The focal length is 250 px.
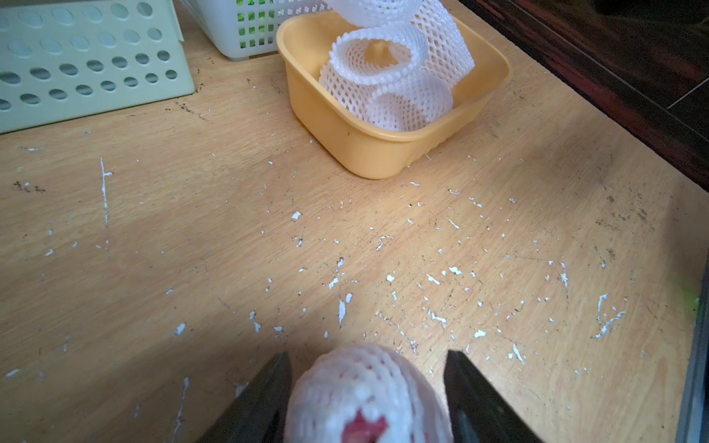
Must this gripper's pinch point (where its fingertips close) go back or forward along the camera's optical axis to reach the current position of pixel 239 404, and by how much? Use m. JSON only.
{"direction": "back", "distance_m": 0.026}

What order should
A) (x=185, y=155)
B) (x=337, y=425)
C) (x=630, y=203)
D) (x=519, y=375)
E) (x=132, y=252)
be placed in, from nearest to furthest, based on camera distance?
(x=337, y=425)
(x=132, y=252)
(x=519, y=375)
(x=185, y=155)
(x=630, y=203)

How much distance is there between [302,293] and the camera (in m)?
0.180

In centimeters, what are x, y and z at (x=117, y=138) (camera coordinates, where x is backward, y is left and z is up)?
(-20.2, 20.0, 6.5)

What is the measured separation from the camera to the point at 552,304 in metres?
0.228

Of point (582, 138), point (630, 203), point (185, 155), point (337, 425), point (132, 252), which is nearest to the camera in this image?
point (337, 425)

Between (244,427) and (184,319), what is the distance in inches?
4.89

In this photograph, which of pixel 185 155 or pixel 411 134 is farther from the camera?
pixel 185 155

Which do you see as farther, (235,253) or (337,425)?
(235,253)

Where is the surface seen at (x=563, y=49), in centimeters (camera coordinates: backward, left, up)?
(-48.1, -38.6, 31.8)

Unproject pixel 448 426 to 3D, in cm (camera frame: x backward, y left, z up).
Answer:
(-8.0, -2.7, -6.1)

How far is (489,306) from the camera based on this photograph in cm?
21.1

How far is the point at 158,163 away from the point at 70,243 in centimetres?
7.4

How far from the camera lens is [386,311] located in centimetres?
18.8

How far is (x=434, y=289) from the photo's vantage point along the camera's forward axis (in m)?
0.206

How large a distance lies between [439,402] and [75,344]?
0.639 feet

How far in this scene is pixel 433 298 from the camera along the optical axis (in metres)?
0.202

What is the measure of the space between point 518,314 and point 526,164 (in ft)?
0.628

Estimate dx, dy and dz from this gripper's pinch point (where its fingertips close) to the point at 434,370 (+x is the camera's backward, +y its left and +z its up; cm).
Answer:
(-8.2, -5.0, -4.7)

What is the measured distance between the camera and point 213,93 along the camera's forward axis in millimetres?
248

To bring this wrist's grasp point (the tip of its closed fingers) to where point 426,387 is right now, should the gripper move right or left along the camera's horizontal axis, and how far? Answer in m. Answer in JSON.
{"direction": "right", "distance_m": 0.021}

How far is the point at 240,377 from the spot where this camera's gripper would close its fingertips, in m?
0.099

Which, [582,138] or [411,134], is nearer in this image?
[411,134]

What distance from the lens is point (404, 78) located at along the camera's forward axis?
0.209 metres

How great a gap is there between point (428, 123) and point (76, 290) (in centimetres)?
26.4

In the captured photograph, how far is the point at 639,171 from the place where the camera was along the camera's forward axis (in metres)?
0.377

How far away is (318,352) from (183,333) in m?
0.084
